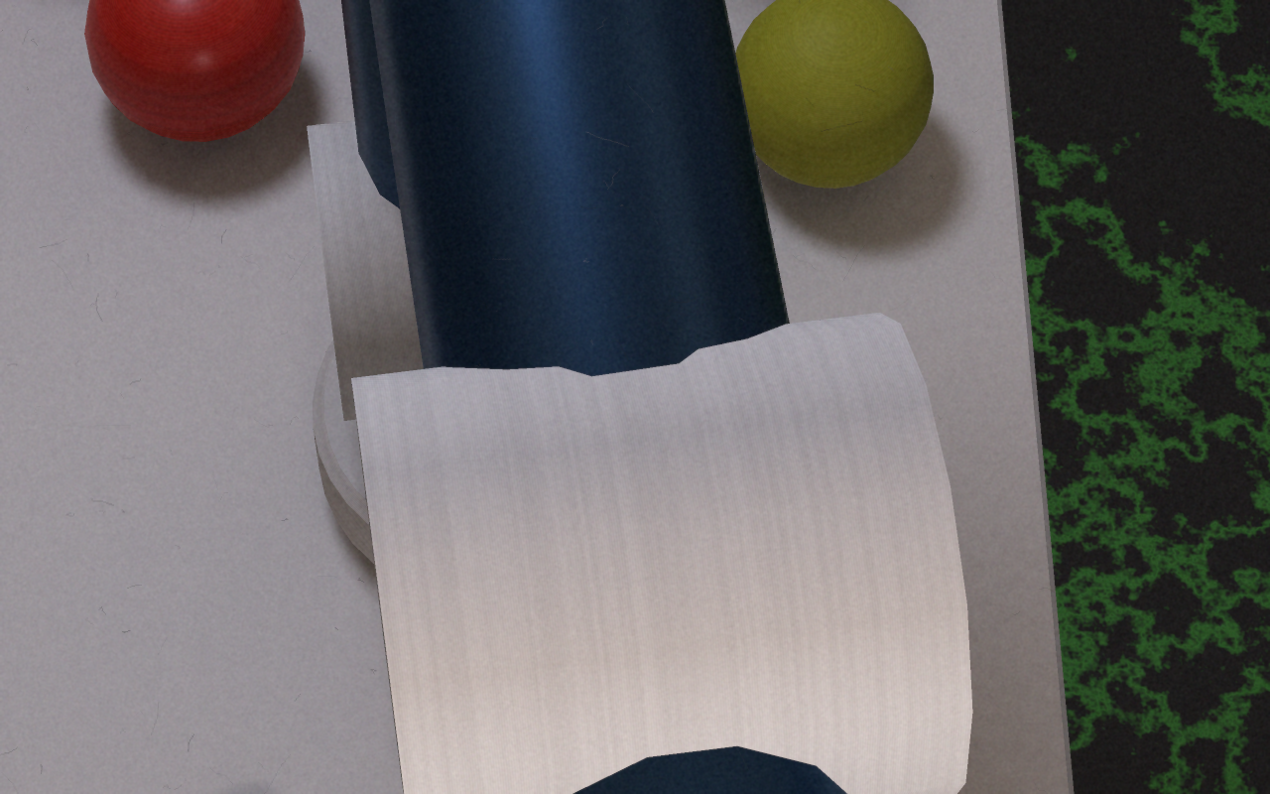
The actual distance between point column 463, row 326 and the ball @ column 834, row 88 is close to 0.494m.
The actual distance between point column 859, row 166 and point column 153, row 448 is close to 0.254m.
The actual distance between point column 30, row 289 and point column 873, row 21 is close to 0.300m.
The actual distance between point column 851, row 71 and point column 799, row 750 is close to 0.534m.
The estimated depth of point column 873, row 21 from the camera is 1.028m.
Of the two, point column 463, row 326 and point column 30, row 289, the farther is point column 30, row 289.
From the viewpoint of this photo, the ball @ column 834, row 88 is 1.020m away.
